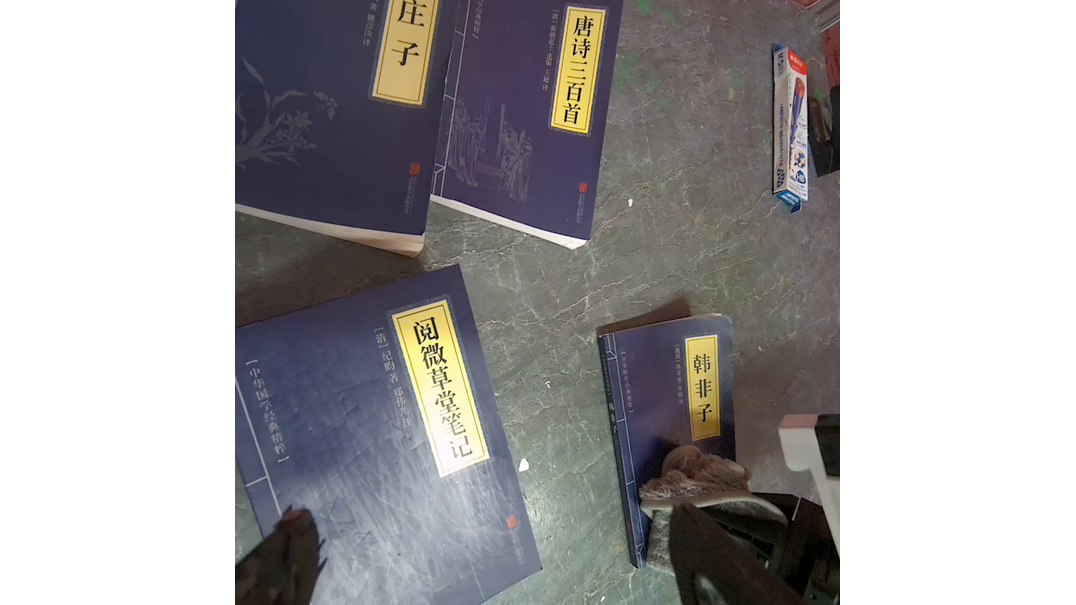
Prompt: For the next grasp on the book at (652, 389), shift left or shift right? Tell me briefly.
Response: Looks like right.

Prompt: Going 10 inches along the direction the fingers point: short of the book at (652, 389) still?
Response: no

